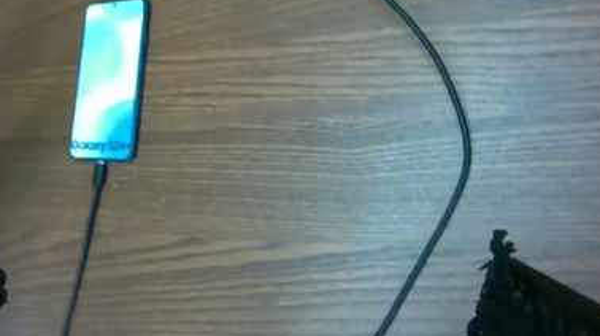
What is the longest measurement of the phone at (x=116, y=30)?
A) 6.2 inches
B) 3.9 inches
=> A)
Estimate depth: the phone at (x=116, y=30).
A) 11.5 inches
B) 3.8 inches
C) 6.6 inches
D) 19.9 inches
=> D)
